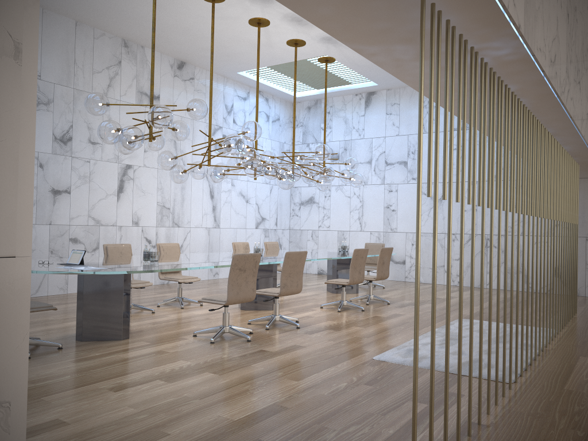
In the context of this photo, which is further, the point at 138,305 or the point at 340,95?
the point at 340,95

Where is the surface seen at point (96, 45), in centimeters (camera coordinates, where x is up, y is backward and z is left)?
(333, -968, 376)

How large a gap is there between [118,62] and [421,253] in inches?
323

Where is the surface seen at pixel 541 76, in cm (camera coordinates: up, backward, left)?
(110, -389, -189)

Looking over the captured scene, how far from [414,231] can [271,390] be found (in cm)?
945

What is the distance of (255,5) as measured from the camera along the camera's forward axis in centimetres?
851

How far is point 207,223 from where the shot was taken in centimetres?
1221

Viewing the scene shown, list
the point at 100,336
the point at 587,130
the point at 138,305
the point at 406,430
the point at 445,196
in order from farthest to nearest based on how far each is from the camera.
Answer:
the point at 138,305 > the point at 587,130 > the point at 100,336 > the point at 406,430 > the point at 445,196

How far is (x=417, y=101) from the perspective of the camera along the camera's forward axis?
12.9m

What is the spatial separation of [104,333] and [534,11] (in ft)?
16.6

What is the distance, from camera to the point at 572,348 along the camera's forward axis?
5.78 meters

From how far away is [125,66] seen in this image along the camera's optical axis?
10.2 metres

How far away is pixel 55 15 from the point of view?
29.6 ft

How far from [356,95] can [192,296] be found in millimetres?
7543

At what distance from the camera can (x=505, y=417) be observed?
11.7ft

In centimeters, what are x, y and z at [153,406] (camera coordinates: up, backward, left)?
(-132, -363, 100)

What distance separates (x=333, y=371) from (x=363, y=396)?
27.0 inches

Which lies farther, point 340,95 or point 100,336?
point 340,95

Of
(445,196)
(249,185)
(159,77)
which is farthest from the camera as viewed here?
(249,185)

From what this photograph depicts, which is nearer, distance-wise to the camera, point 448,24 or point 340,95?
point 448,24

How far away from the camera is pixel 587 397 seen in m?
4.07

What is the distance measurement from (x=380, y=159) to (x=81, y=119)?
742 centimetres

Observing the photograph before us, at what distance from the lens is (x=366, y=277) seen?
8.98 m
